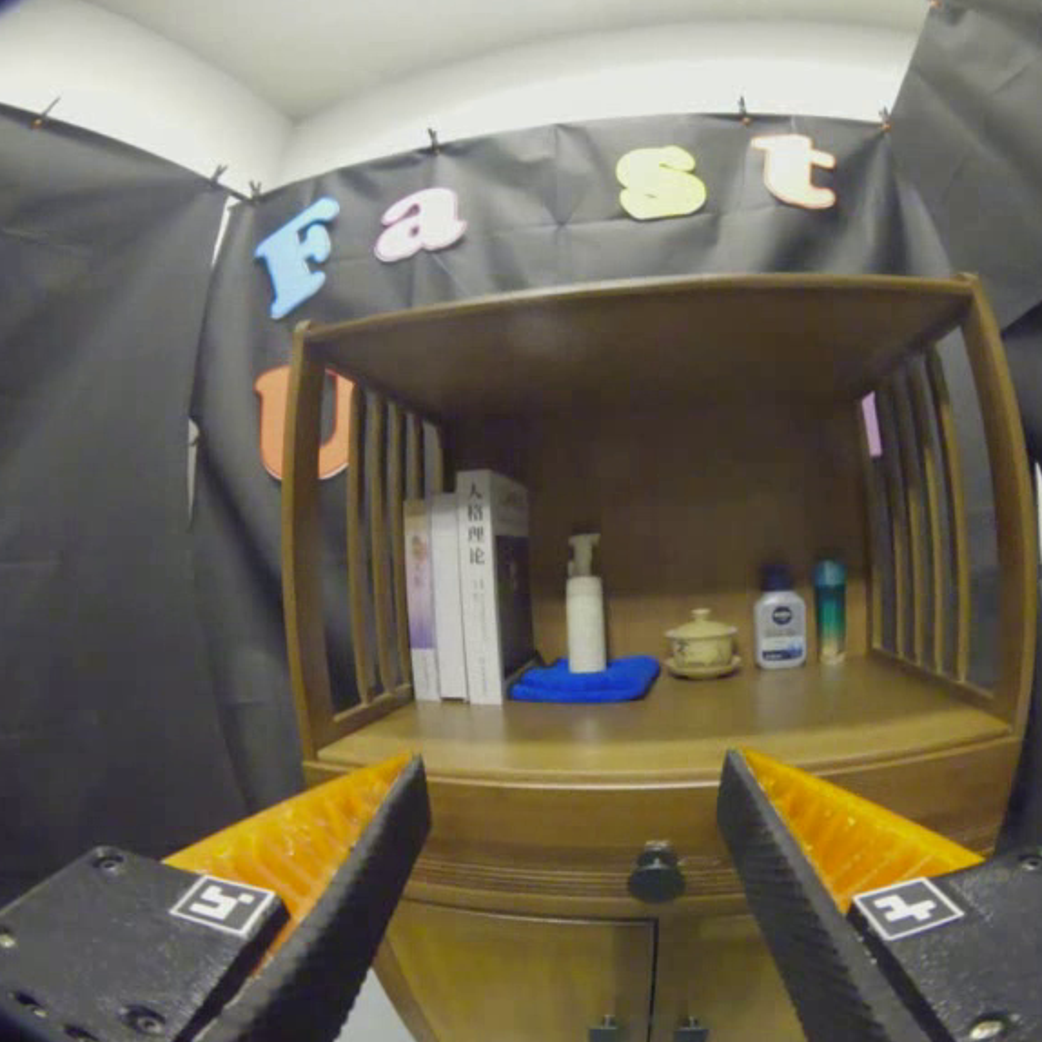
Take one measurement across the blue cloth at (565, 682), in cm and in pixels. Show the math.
Physical size: about 15.4 cm
Opposite edges: (512, 687), (658, 676)
Size in pixels = sqrt((658 - 512)^2 + (687 - 676)^2) = 146 px
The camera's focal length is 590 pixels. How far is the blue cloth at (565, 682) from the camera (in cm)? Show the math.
Depth = focal length * physical size / size in pixels = 590 * 15.4 / 146 = 62.2 cm
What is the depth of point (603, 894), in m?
0.33
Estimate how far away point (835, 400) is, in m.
0.66
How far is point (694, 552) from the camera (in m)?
0.70
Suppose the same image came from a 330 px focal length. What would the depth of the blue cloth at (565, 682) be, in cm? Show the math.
Depth = focal length * physical size / size in pixels = 330 * 15.4 / 146 = 34.8 cm
